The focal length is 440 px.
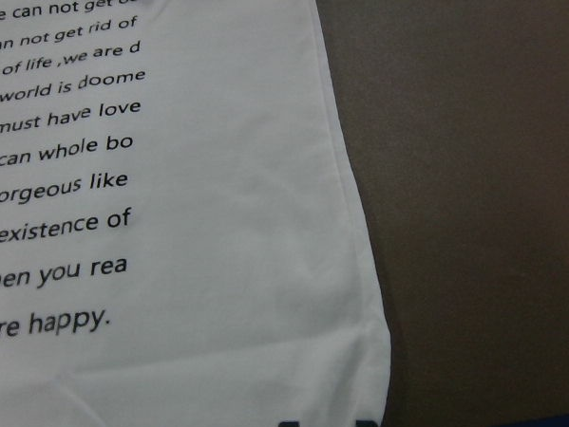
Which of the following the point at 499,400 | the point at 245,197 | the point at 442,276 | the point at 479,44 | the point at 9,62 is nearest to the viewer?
the point at 499,400

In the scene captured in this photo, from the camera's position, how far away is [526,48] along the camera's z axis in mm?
221

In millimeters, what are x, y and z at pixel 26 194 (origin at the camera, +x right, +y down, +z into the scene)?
(-128, -10, 219)

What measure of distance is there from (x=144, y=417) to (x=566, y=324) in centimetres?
16.2

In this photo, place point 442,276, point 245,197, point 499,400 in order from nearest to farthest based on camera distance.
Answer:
point 499,400, point 442,276, point 245,197

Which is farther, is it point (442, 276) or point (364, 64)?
point (364, 64)

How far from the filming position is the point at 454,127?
206mm

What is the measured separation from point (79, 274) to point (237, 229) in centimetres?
7.2

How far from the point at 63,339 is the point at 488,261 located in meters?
0.177

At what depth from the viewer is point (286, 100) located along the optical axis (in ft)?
0.736

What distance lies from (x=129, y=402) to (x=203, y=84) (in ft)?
0.517

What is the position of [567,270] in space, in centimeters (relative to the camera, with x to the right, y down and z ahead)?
(11.1, 2.3, 17.1)

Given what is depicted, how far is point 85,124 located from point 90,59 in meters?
0.048

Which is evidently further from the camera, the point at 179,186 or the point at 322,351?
the point at 179,186

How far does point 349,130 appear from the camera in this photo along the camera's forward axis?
21.3cm

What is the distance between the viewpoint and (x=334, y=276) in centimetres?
18.0

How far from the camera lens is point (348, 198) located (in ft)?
0.641

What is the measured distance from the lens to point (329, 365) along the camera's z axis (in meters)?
0.165

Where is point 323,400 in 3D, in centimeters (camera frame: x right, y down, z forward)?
(1.4, 6.8, 16.0)

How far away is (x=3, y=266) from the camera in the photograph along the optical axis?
0.202 m

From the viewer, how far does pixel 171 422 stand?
0.164 metres

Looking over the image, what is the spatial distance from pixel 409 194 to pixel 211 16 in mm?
160

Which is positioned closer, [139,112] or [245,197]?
[245,197]
